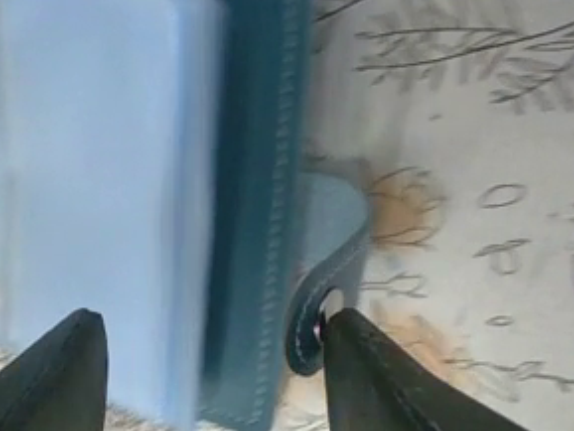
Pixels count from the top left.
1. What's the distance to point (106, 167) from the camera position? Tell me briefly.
Looks like 180 mm.
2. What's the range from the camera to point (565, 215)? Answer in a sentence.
I'd estimate 173 mm.
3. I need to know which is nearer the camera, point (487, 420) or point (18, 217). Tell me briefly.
Looks like point (487, 420).
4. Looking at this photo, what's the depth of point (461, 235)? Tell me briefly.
Depth: 180 mm.
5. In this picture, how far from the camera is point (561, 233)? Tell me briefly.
About 174 mm.
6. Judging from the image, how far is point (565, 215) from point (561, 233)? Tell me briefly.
Estimated: 4 mm.
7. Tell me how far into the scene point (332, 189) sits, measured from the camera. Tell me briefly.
Around 183 mm.
